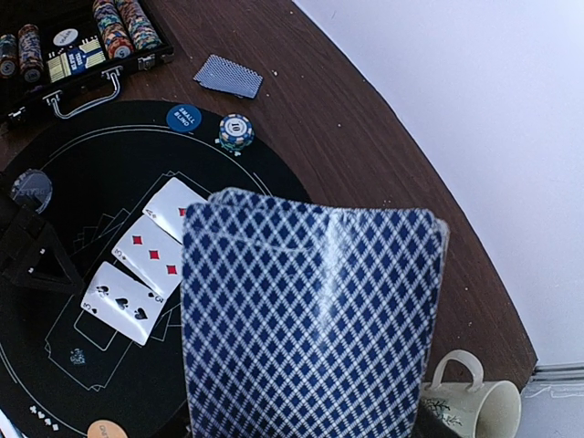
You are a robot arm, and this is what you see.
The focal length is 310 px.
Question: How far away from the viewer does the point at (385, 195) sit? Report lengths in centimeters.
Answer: 45.8 centimeters

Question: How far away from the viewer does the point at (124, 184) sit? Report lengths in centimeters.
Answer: 33.5 centimeters

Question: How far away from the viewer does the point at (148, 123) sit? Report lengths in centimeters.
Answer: 37.2 centimeters

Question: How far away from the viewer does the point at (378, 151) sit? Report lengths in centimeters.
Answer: 48.6 centimeters

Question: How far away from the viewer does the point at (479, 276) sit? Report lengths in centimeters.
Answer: 47.2 centimeters

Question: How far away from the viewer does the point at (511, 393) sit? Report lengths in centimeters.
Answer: 25.3 centimeters

